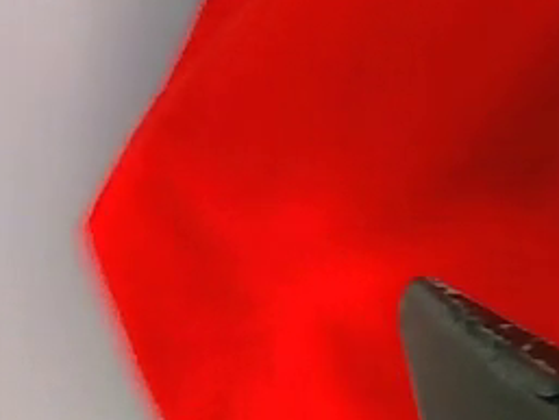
In this photo, does the spot at pixel (x=120, y=57) lie less than 20 centimetres from the point the shot was taken from?
Answer:
No.
Is the spot at pixel (x=46, y=107) further away from the camera than the spot at pixel (x=503, y=25)?
Answer:
Yes.
Which of the spot at pixel (x=553, y=314) and the spot at pixel (x=25, y=70) is at the front, depth-wise?
Answer:
The spot at pixel (x=553, y=314).
